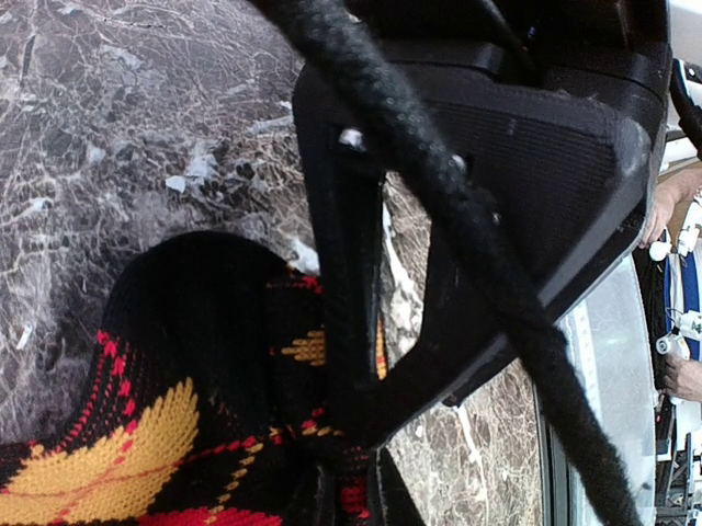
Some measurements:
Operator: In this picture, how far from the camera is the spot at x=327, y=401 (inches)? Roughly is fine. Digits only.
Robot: 3
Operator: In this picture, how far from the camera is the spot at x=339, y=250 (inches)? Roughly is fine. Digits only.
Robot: 3
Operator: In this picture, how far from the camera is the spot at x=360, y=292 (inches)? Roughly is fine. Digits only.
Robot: 3
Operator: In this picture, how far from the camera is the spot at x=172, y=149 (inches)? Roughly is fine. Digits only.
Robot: 4
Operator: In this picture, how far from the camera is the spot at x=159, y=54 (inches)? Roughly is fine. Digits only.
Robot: 4
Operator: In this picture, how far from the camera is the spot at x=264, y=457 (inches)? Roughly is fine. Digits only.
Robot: 3
